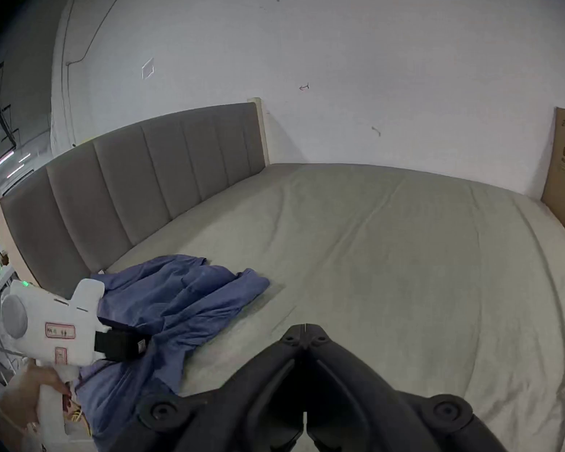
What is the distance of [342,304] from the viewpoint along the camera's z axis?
267 millimetres

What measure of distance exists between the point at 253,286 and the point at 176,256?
0.788ft

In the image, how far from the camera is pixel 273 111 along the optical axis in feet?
3.233

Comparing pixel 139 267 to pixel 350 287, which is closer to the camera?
pixel 350 287

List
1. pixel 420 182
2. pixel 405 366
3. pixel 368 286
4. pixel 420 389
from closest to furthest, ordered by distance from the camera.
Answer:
pixel 420 389 < pixel 405 366 < pixel 368 286 < pixel 420 182

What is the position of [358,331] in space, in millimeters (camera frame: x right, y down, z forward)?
(95, 133, 225)

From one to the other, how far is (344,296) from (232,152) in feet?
2.608

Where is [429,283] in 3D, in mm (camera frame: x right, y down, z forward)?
(232, 89, 261)

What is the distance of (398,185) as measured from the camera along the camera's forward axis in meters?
0.629

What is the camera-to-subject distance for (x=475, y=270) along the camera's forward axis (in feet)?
0.831

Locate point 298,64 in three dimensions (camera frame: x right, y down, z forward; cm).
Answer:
(5.1, -77.6, 79.6)

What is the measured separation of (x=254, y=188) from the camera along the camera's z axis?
791 mm

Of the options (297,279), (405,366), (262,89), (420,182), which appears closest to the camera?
(405,366)

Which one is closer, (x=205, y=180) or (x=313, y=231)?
(x=313, y=231)

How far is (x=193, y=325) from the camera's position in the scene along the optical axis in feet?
0.872

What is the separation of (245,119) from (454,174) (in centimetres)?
100.1

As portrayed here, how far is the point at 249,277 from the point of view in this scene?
33.3 centimetres

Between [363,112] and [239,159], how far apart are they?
0.599 metres

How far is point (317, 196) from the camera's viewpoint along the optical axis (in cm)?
61.4

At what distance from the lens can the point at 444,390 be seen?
12.4 centimetres

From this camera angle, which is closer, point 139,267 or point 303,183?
point 139,267

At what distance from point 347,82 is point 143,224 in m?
0.969

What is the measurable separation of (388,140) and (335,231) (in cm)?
64.0
